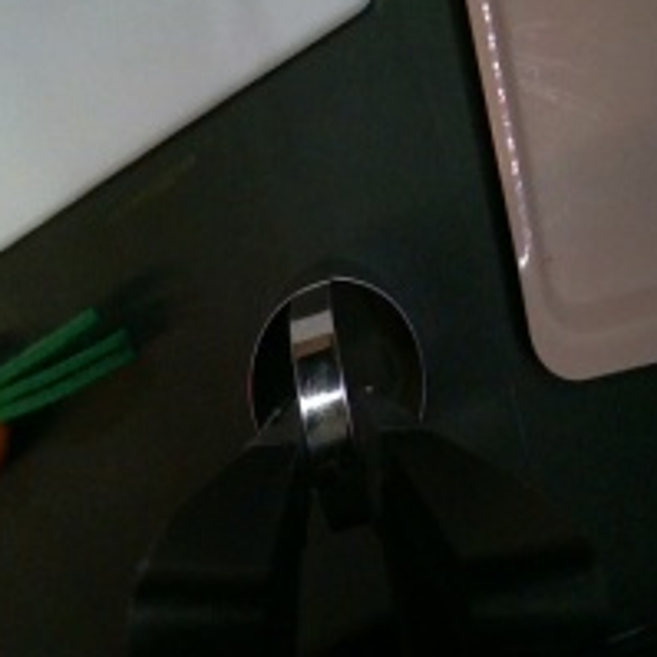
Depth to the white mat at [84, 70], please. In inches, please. 6.6 in
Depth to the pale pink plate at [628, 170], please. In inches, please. 6.8 in
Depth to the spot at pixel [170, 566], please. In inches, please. 2.9 in
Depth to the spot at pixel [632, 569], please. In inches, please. 7.3 in
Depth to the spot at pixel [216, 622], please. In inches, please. 2.7 in
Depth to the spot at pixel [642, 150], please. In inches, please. 6.7 in
